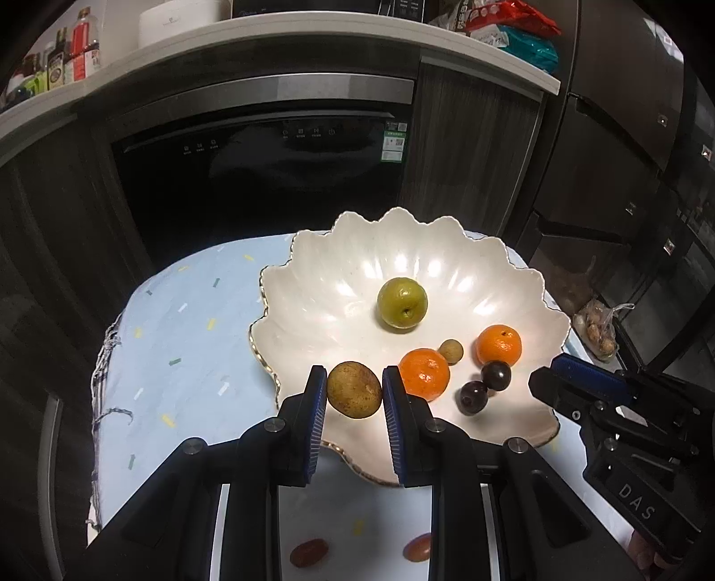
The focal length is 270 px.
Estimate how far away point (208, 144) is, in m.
0.380
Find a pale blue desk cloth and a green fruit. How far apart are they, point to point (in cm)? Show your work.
Pale blue desk cloth: pixel (184, 370), depth: about 22.3 cm
Green fruit: pixel (401, 299), depth: about 24.2 cm
Gap in the image plane: about 21.6 cm
Depth gap = 24.2 - 22.3 = 1.9 cm
Straight-line distance = sqrt(gap in the image plane^2 + depth gap^2) = sqrt(21.6^2 + 1.9^2) = 21.7 cm
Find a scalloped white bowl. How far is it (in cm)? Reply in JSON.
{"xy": [318, 317], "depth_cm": 26.2}
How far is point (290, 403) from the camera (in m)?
0.093
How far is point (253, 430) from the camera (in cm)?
7.4
